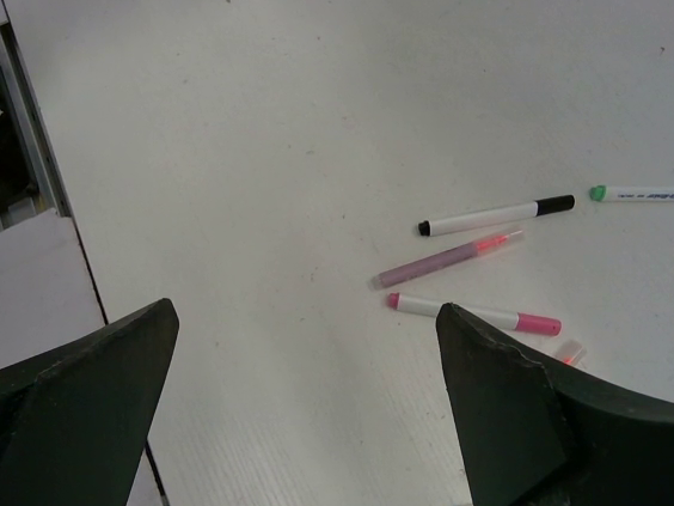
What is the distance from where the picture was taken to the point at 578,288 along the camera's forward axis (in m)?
0.35

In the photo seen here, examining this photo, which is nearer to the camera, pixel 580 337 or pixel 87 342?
pixel 87 342

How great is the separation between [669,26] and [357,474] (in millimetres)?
474

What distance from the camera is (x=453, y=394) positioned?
0.438ft

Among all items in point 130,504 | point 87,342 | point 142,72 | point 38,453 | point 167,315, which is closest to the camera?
point 38,453

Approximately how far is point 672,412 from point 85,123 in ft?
1.55

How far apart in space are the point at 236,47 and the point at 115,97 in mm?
123

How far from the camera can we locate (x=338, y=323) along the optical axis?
0.35 m

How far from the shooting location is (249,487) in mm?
309

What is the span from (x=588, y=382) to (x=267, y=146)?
0.35 m

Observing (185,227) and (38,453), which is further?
(185,227)

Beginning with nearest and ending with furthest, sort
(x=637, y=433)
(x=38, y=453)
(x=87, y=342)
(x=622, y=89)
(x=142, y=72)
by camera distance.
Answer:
(x=637, y=433)
(x=38, y=453)
(x=87, y=342)
(x=622, y=89)
(x=142, y=72)

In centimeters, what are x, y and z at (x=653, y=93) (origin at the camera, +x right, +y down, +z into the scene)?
(27.3, -13.7, 40.9)

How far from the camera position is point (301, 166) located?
396 mm

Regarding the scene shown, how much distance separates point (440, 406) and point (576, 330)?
0.374ft

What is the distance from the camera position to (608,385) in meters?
0.08

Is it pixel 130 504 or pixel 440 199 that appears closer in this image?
pixel 130 504

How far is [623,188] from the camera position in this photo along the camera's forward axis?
36.7 centimetres

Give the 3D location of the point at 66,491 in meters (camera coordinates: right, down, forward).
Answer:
(-0.052, 0.045, 0.086)

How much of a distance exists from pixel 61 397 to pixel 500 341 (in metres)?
0.09

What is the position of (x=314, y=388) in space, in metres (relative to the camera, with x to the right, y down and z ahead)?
(-0.016, 0.096, 0.331)

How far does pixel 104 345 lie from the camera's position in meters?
0.10

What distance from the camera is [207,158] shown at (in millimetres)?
403
